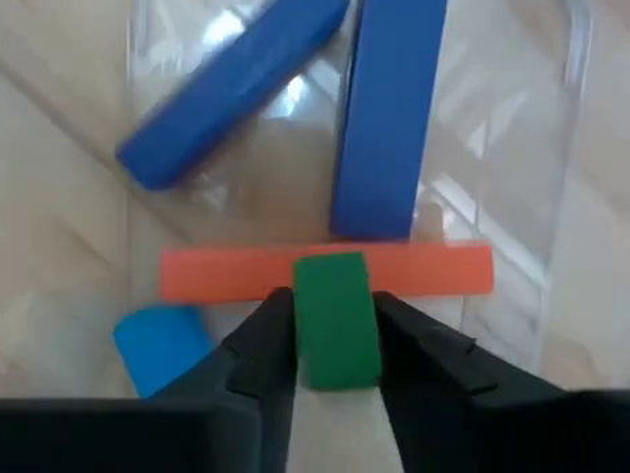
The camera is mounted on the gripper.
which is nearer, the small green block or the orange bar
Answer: The small green block is closest.
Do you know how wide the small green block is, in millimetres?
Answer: It's about 15 millimeters across.
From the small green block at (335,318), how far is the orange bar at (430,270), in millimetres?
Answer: Close to 51 millimeters.
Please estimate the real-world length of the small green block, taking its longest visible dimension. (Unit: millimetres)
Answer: It comes to about 25 millimeters.
